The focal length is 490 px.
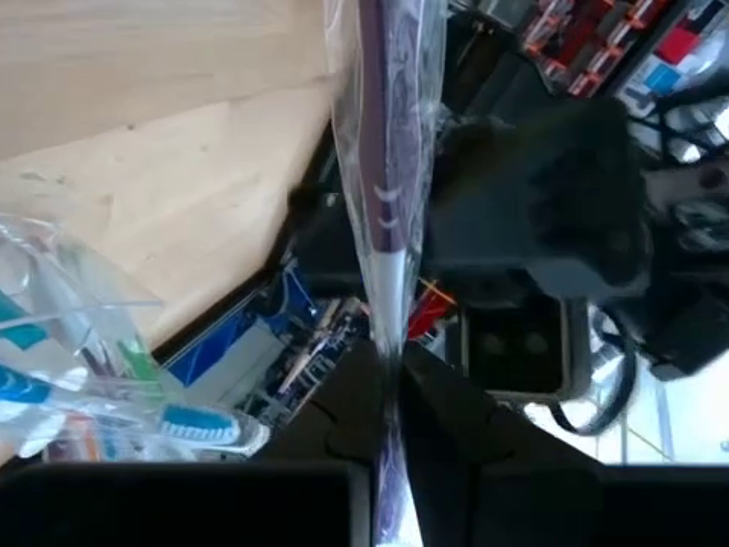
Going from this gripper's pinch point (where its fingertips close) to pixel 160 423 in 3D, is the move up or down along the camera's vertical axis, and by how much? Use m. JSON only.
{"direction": "down", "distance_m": 0.032}

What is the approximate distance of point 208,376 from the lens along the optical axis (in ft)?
13.13

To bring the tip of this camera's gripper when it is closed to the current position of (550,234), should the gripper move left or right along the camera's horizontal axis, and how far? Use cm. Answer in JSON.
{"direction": "right", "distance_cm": 4.7}

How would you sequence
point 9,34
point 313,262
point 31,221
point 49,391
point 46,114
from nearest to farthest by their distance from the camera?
point 313,262 < point 49,391 < point 9,34 < point 46,114 < point 31,221

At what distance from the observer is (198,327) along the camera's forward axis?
576mm

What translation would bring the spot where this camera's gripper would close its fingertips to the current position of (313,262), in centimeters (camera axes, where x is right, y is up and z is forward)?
(-1.9, 2.2, 2.9)

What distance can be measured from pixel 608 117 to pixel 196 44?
237 mm

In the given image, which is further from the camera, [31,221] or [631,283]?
[31,221]

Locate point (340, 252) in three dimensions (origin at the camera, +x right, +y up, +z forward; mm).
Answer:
(-7, 6, 141)

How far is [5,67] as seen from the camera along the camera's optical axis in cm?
19.0

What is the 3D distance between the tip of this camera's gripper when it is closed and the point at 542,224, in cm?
6.3

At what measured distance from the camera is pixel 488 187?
126 millimetres

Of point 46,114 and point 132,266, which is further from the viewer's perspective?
point 132,266

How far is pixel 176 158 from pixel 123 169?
48 millimetres

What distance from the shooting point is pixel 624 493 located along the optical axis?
0.04 meters

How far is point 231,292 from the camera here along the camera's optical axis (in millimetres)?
634

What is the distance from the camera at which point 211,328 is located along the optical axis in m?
0.59

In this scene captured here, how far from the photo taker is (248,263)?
0.62m

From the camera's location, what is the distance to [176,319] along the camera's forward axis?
0.53 m

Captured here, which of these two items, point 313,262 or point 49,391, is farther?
point 49,391

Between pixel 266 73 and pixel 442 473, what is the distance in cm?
36.4

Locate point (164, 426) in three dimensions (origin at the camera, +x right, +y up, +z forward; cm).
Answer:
(-6.8, -5.2, 16.3)

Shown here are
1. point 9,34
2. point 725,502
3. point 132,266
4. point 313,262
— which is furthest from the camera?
point 132,266

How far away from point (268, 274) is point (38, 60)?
0.49m

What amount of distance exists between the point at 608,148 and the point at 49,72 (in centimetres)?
22.5

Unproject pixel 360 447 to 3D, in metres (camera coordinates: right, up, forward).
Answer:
(-0.001, -0.022, 0.061)
